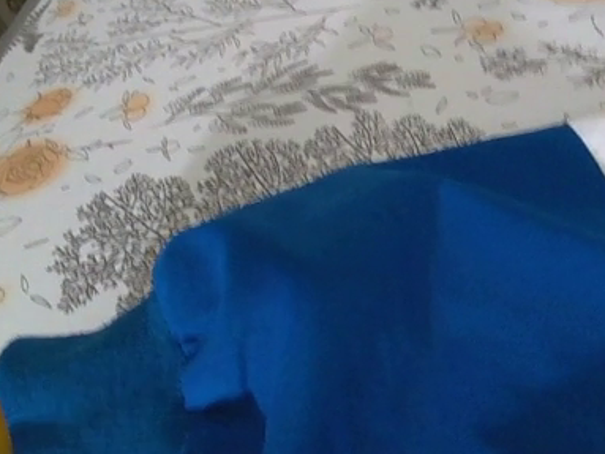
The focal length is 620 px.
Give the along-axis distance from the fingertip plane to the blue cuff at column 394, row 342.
The approach depth from the fingertips to the blue cuff at column 394, row 342 is about 4.0 centimeters.
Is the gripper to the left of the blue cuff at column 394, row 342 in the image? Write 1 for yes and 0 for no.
1
